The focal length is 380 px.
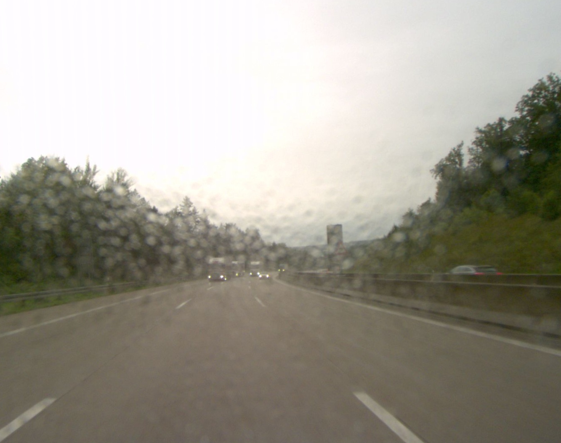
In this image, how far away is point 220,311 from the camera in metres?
15.6

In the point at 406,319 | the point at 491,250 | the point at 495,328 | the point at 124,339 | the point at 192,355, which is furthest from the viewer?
the point at 491,250

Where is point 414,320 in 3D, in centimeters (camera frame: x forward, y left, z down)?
(1221, -397, 308)

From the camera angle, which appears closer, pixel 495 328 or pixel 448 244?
pixel 495 328

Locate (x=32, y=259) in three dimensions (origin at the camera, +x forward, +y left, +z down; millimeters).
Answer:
(25790, 18483, 2725)

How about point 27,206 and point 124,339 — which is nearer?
point 124,339

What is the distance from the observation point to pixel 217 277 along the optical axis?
6123 centimetres

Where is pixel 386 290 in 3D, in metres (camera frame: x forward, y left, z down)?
(17.10, -4.37, 3.04)

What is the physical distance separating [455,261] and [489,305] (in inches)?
2294

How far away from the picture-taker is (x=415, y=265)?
7196cm

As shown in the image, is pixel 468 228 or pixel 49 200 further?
pixel 468 228

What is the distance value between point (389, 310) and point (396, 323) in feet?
12.6

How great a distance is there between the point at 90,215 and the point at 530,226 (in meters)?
52.8

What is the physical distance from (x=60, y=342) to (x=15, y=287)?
60.1 feet

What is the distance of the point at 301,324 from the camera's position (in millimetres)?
11557

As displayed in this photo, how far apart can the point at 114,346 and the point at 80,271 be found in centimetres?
2750

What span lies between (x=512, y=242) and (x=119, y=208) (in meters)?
48.4

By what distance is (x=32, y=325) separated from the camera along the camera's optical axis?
11.4 m

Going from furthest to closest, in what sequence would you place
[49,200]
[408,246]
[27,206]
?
[408,246] → [49,200] → [27,206]

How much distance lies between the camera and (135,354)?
7.31 metres

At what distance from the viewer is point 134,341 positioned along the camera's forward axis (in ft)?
28.4

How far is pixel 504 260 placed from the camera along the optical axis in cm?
4786

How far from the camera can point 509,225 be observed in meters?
60.2
